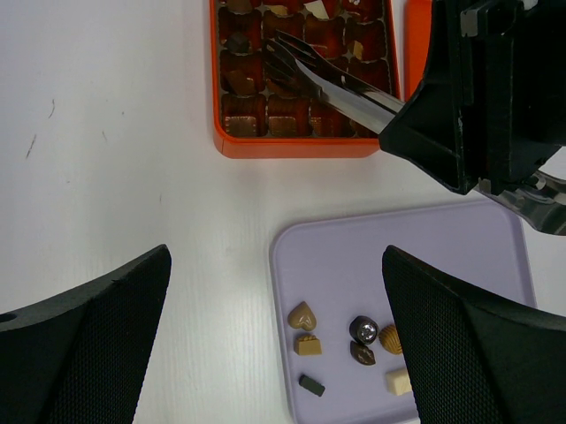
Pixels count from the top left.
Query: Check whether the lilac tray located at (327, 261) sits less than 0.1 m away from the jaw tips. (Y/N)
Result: N
